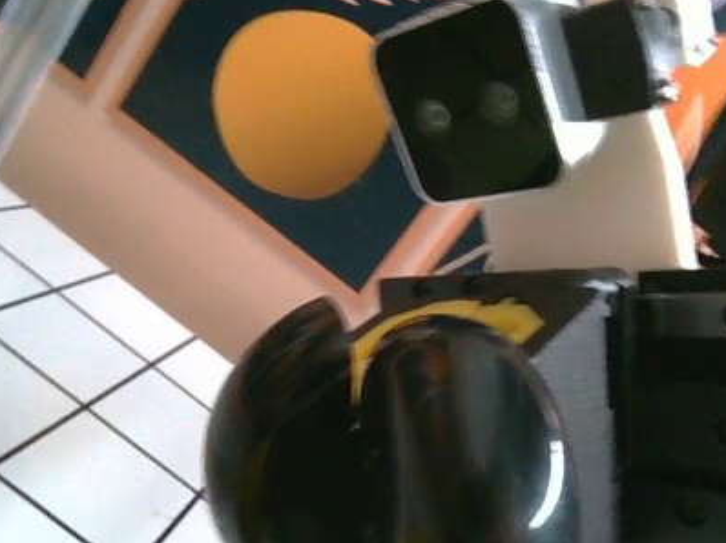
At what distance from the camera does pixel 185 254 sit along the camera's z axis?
75.6cm

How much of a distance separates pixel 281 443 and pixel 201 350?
604mm

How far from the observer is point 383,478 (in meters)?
0.08

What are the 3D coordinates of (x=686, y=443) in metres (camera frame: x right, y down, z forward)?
(0.066, 0.035, 0.141)

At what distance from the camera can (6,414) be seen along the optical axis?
449mm

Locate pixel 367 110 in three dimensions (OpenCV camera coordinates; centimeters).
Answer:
(0.5, -15.3, 70.4)

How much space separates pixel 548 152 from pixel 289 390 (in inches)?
3.55

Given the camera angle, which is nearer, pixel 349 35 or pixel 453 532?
pixel 453 532

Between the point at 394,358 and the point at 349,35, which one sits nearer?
the point at 394,358

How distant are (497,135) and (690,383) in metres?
0.07

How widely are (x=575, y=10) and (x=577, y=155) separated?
0.03 metres

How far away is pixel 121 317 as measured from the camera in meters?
0.63

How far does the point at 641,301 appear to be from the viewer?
0.506ft

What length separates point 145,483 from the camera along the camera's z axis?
47.3 centimetres

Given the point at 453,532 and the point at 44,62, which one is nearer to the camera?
the point at 453,532

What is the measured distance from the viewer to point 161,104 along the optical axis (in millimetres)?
740

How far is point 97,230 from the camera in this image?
0.77 m

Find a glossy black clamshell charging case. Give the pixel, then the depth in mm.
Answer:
[425,527], 69 mm
